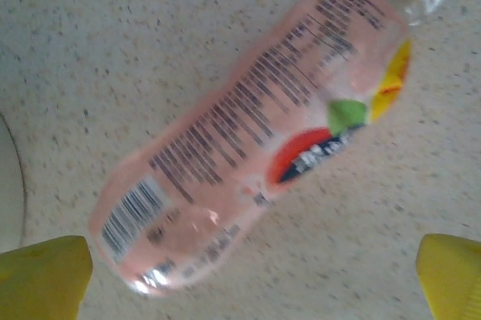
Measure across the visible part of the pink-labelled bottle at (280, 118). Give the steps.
Physical span ≈ 5.9 cm
Endpoints: (235, 69), (320, 162)
Span in pixels = √((320 − 235)² + (162 − 69)²) = 126 px
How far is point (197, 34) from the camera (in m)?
0.21
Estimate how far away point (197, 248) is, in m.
0.14
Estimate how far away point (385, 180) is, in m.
0.19
